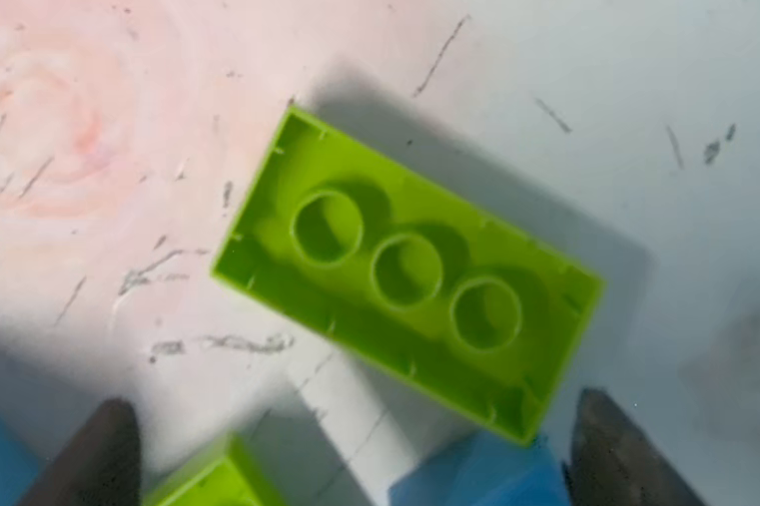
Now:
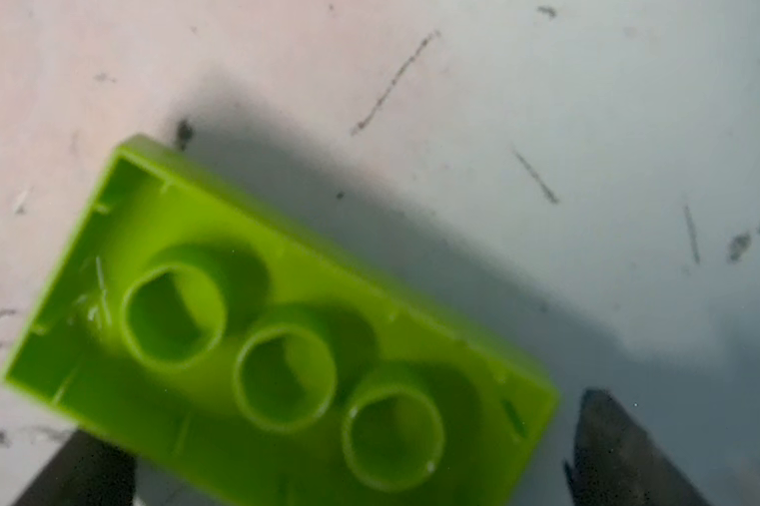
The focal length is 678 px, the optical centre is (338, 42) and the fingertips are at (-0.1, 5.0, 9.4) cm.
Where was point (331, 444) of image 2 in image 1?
[440, 321]
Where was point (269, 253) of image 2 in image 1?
[389, 184]
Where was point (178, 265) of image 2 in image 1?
[329, 192]
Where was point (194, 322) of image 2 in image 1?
[336, 239]
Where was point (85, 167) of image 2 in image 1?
[224, 139]
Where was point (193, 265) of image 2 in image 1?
[340, 192]
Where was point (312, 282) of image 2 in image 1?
[419, 205]
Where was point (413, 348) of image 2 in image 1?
[494, 253]
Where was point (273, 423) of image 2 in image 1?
[398, 306]
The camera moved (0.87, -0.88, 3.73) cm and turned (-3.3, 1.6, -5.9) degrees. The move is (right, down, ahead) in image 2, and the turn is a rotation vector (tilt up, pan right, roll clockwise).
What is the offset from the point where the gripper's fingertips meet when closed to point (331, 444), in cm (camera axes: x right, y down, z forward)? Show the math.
Match in image 1: (440, 321)
Lens distortion: small
Without the rotation = (440, 321) rotated by (3.3, -1.6, 5.9) degrees = (392, 283)
Shift in y = 283 − 444 = -161 px
Pixels from centre = 283 − 42 = 241 px
Depth = (focal length × move down − pixels from centre × move ahead) ÷ shift = (678 × (-0.88) − 241 × 3.73) ÷ (-161) = (-596.64 − 898.93) ÷ (-161) = -1495.57 ÷ (-161) = 9.3 cm
Right of the camera ≈ -0.1 cm
Down from the camera ≈ 5.2 cm
Offset = (right, down, depth) − fingertips = (-0.1, 5.2, 9.3) − (-0.1, 5.0, 9.4) = (0.0, 0.2, -0.1) cm
Would closing now pinch that exact spot? yes
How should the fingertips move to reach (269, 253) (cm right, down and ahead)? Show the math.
Match in image 1: (389, 184)
Lens distortion: small
Without the rotation = (389, 184) rotated by (3.3, -1.6, 5.9) degrees = (357, 147)
Shift in y = 147 − 253 = -106 px
Pixels from centre = 147 − 42 = 105 px
Depth = (focal length × move down − pixels from centre × move ahead) ÷ shift = (678 × (-0.88) − 105 × 3.73) ÷ (-106) = (-596.64 − 391.65) ÷ (-106) = -988.29 ÷ (-106) = 9.3 cm
Right of the camera ≈ -1.0 cm
Down from the camera ≈ 2.7 cm
Offset = (right, down, depth) − fingertips = (-1.0, 2.7, 9.3) − (-0.1, 5.0, 9.4) = (-0.9, -2.3, -0.1) cm
Would closing now pinch that exact spot? no
